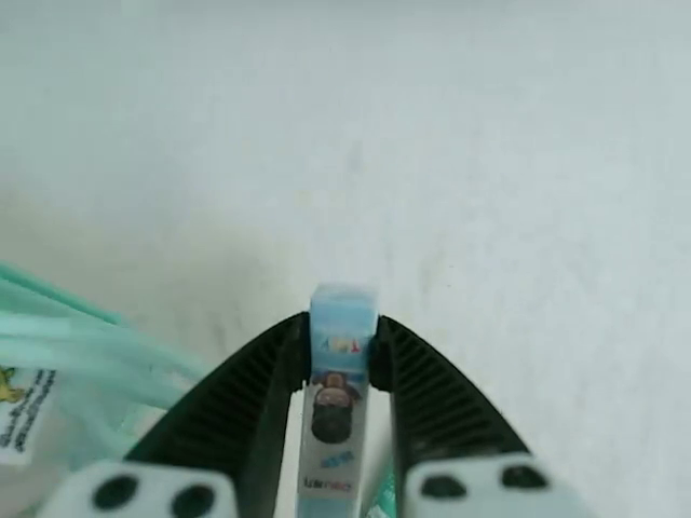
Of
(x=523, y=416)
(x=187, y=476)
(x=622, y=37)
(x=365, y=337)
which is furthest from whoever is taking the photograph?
(x=622, y=37)

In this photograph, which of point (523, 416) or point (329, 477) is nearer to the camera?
point (329, 477)

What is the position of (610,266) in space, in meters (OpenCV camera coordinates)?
(0.130, 0.004, 0.249)

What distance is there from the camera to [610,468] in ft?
0.719

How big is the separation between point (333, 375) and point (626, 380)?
0.170 meters

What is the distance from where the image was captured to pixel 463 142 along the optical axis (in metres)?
0.276

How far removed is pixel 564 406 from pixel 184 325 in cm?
19.0

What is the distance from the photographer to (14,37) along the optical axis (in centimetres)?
31.7

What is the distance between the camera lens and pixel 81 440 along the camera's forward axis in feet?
0.765

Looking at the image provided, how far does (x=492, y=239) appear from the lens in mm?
257

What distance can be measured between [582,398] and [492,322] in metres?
0.053

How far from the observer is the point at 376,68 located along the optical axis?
29.4 centimetres

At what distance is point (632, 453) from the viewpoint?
0.221m

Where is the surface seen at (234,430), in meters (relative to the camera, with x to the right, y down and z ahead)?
(-0.023, 0.032, 0.091)

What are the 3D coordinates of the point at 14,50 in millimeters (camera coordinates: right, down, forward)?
(-221, -136, 313)

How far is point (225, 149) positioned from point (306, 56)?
0.254 ft

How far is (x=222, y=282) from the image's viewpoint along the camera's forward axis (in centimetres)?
25.7

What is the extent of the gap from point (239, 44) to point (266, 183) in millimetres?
99

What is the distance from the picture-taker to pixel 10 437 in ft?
0.773

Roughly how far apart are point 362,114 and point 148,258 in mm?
145

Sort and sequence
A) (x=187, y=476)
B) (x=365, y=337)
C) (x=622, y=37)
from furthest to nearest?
(x=622, y=37) > (x=365, y=337) > (x=187, y=476)

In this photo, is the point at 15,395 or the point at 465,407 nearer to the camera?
the point at 465,407

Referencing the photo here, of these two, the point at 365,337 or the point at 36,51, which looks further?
the point at 36,51
